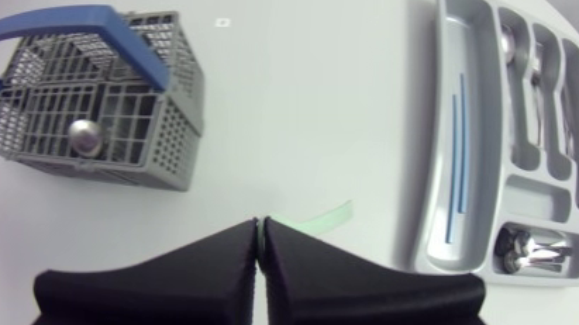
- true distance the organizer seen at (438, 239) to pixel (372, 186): 10 centimeters
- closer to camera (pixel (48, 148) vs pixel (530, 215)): pixel (48, 148)
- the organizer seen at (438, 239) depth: 32 centimeters
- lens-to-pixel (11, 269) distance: 31 centimeters
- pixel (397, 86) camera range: 36 centimeters
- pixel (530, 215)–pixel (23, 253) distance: 66 centimeters
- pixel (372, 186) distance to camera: 33 centimeters
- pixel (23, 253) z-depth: 31 centimeters
